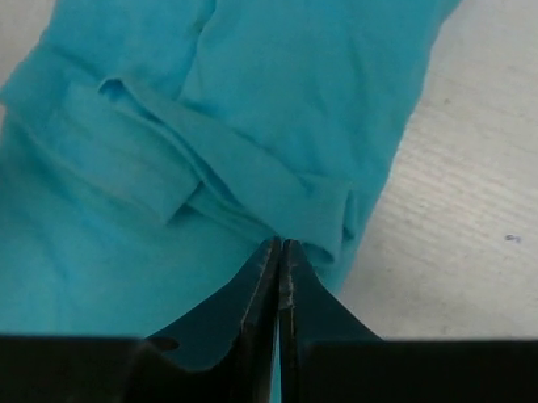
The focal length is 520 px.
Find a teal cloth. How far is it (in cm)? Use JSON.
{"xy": [213, 96], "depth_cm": 23.7}
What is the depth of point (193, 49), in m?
0.24
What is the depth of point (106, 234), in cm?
23.9
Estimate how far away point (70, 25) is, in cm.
24.7
